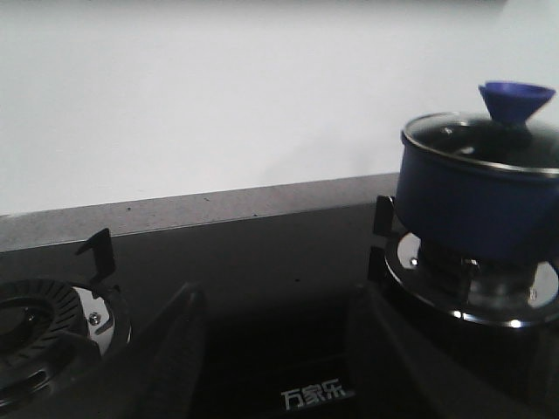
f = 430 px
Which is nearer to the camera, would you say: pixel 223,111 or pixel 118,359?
Pixel 118,359
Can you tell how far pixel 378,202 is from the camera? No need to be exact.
47 centimeters
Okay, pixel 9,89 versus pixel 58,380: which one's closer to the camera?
Pixel 58,380
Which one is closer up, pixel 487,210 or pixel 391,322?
Pixel 391,322
